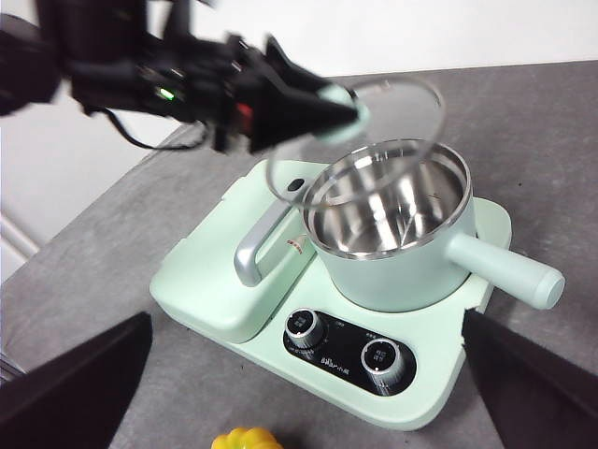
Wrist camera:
Work out how far left or right the mint-green cylindrical steamer pot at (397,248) is from the claw. Use inches.
The lateral shift required before the jaws line up with the mint-green cylindrical steamer pot is 2.8 in right.

How far does the mint-green cylindrical steamer pot lie from the point of view of this shot? Use inches.
The mint-green cylindrical steamer pot is at a depth of 13.1 in.

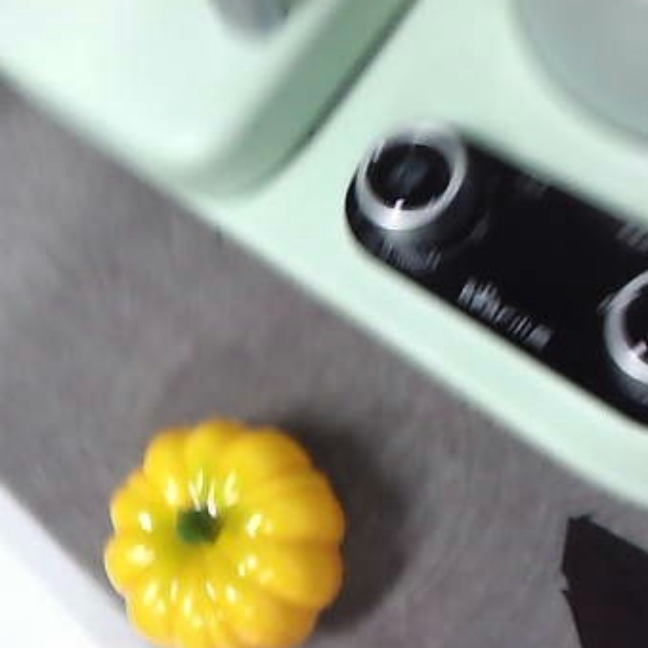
Work out how far left or right the yellow pumpkin is from the claw. Use inches.
The lateral shift required before the jaws line up with the yellow pumpkin is 0.3 in left.

How far does the yellow pumpkin lie from the point of view of this shot? Use inches.
The yellow pumpkin is at a depth of 10.9 in.

